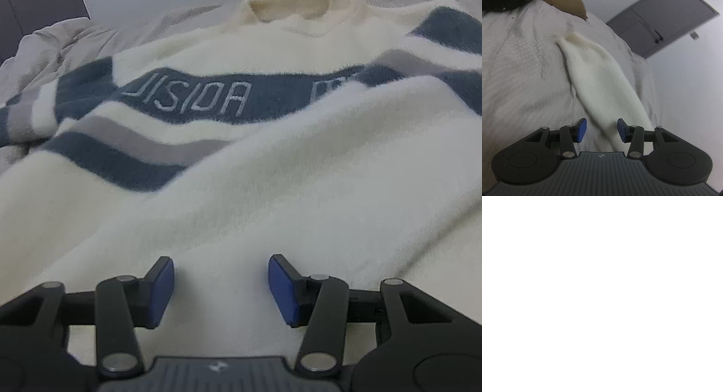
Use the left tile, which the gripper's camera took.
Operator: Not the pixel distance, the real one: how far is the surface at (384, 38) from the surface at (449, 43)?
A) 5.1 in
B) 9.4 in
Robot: A) 5.1 in
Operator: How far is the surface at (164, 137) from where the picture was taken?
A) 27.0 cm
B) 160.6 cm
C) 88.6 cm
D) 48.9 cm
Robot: A) 27.0 cm
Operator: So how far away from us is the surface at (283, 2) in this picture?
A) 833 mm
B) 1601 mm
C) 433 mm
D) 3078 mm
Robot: C) 433 mm
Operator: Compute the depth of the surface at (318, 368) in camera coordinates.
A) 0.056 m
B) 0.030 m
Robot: A) 0.056 m
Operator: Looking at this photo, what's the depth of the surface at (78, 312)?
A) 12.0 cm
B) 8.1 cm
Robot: B) 8.1 cm
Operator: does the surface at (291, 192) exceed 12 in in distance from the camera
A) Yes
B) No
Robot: B) No
